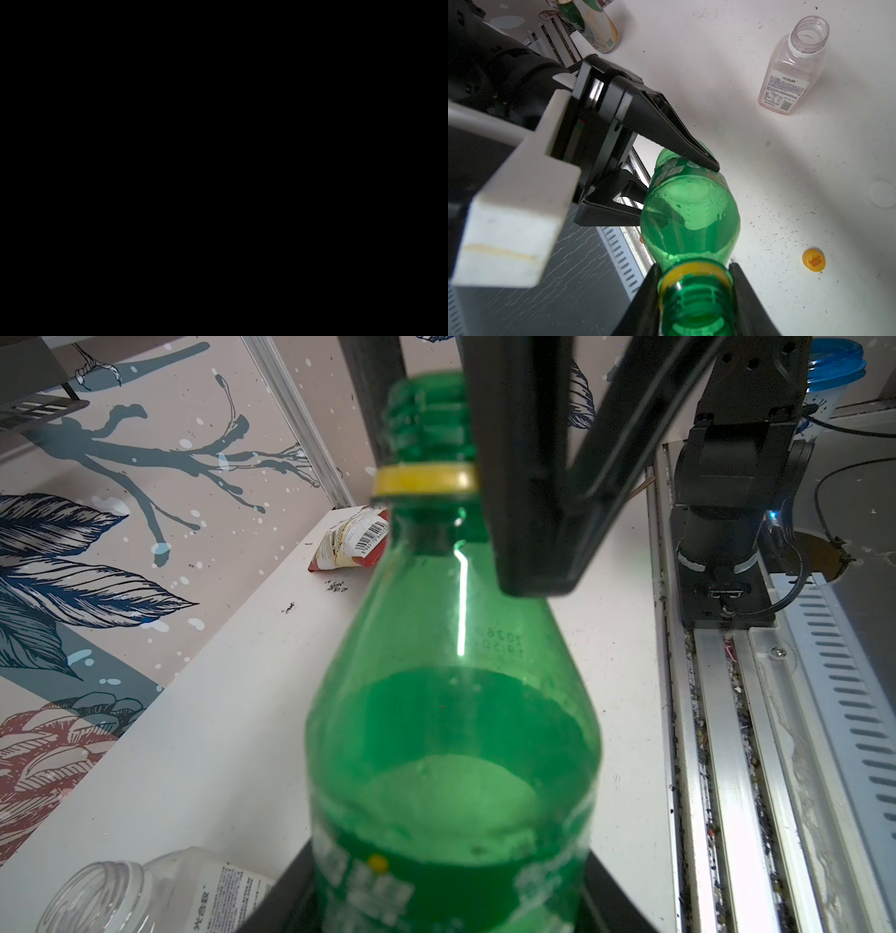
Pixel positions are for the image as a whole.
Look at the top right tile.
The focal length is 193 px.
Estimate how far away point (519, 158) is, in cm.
6.2
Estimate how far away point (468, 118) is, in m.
0.063
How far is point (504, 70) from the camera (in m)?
0.119
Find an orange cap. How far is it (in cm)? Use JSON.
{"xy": [813, 260], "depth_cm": 30.2}
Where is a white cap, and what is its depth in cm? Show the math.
Position in the image: (883, 193)
Endpoints: (881, 207), (886, 180)
Apparent size = √((886 - 881)² + (207 - 180)²) = 27 px
Actual size ≈ 4.2 cm
Depth = focal length × actual size / apparent size = 193 × 4.2 / 27 = 30.0 cm
